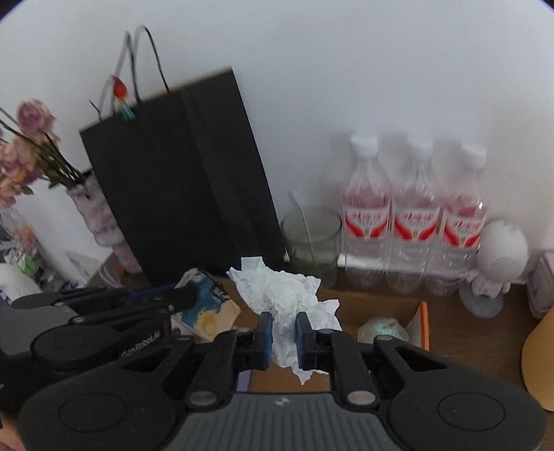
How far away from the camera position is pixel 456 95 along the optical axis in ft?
0.754

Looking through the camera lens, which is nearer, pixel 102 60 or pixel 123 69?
pixel 123 69

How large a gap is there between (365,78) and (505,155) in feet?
0.652

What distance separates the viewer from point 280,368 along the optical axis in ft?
1.023

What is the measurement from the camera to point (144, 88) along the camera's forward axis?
1.099 ft

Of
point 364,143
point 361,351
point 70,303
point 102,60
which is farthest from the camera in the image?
point 102,60

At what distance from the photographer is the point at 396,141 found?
294 millimetres

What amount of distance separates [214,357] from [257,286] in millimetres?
80

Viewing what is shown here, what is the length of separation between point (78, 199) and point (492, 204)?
2.217 feet

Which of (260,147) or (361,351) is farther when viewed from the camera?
(260,147)

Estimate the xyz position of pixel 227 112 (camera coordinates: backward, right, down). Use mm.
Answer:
(-292, -58, -133)

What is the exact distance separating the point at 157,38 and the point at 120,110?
126 millimetres

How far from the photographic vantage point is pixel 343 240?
1.194ft

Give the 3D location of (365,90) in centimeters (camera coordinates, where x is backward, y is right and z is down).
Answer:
(-27.3, 10.0, -15.8)

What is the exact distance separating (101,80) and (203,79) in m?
0.298

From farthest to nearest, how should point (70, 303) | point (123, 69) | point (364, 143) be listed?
point (123, 69)
point (364, 143)
point (70, 303)

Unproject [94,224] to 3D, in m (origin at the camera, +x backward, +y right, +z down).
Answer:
(-0.441, -0.356, -0.011)

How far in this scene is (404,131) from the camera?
283mm

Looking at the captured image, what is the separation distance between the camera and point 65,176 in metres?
0.392

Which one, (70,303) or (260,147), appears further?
(260,147)

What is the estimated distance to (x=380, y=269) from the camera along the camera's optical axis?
1.182 ft

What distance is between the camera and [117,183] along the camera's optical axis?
361 millimetres

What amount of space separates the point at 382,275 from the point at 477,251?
0.145 m
